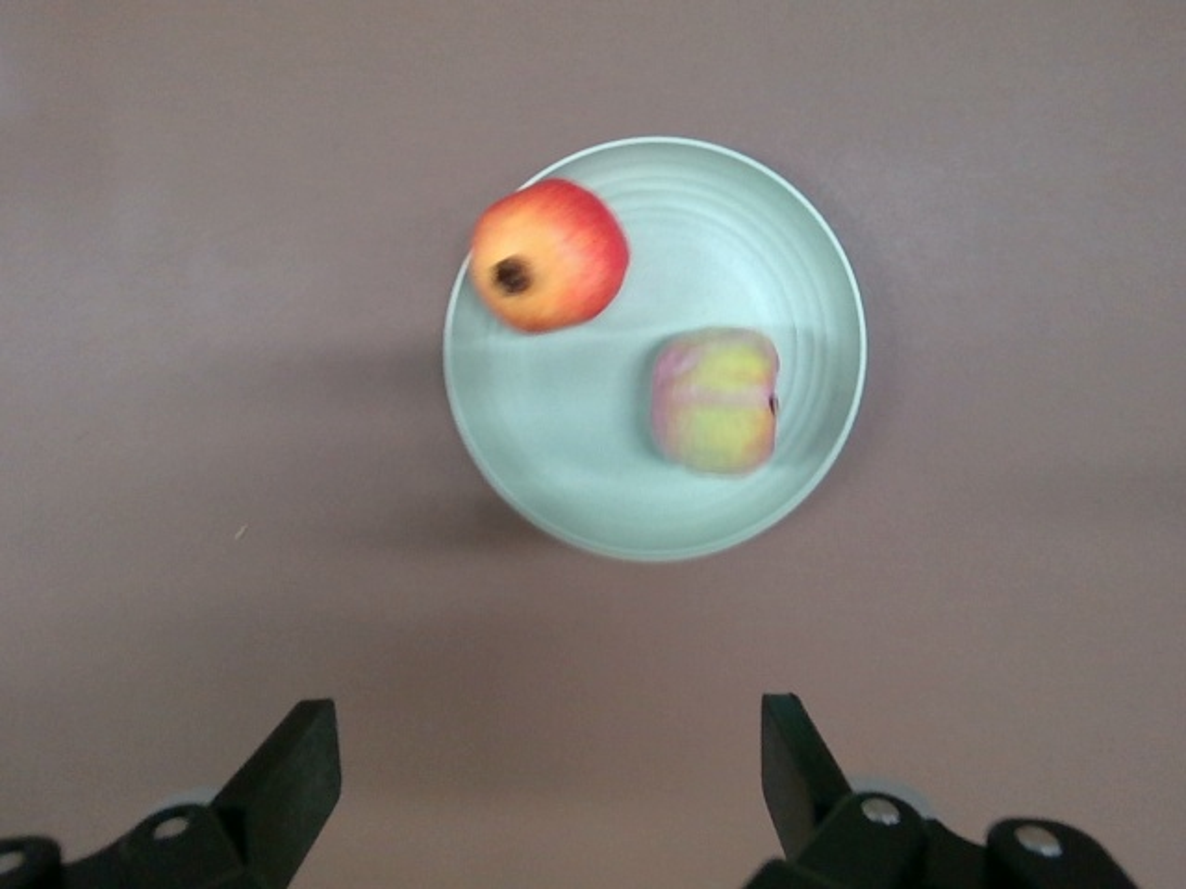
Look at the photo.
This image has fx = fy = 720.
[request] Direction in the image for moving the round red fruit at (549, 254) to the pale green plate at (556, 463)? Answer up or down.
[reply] down
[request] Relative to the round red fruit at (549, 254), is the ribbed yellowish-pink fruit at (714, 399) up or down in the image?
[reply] down
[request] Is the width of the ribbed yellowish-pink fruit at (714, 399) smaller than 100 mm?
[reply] Yes.
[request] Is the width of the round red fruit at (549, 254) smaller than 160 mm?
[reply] Yes.
